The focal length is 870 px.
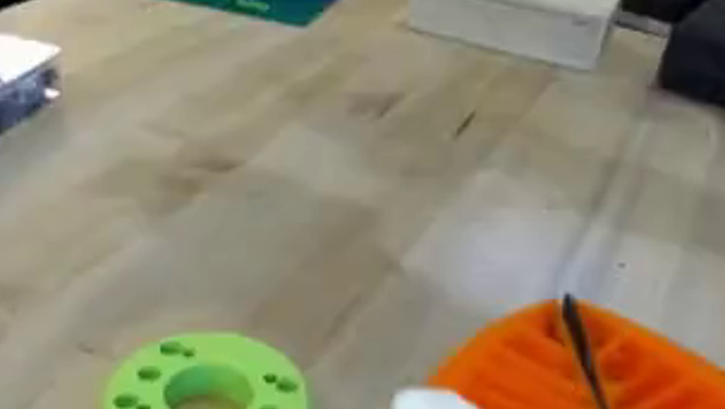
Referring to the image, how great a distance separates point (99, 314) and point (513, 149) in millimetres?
354

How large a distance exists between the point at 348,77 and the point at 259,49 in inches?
3.61

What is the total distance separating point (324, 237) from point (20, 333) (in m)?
0.187

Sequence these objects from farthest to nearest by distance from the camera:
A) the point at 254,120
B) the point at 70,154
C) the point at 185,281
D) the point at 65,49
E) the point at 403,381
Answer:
the point at 65,49
the point at 254,120
the point at 70,154
the point at 185,281
the point at 403,381

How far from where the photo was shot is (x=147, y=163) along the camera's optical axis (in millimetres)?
592

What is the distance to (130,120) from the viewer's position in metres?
0.646

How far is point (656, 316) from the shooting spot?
0.505 meters

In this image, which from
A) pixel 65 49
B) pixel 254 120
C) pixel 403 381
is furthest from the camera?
pixel 65 49

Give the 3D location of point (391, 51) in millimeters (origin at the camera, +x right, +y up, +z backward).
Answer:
(26, 141, -824)

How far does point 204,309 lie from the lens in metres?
0.461

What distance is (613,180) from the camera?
2.124 ft

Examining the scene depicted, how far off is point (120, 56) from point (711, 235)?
19.26 inches

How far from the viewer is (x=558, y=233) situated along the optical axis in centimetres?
57.3

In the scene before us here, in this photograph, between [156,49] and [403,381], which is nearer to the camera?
[403,381]

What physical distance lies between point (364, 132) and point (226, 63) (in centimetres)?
16.2

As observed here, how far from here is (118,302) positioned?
0.459m

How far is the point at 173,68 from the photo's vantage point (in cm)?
73.8

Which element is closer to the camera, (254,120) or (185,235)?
(185,235)

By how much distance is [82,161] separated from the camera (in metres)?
0.586

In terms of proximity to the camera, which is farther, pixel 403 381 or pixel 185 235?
pixel 185 235

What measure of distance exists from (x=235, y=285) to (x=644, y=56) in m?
0.569

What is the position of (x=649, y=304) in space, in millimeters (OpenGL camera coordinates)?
(170, -60, -514)

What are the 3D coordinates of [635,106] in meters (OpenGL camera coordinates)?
(0.237, 0.084, -0.772)
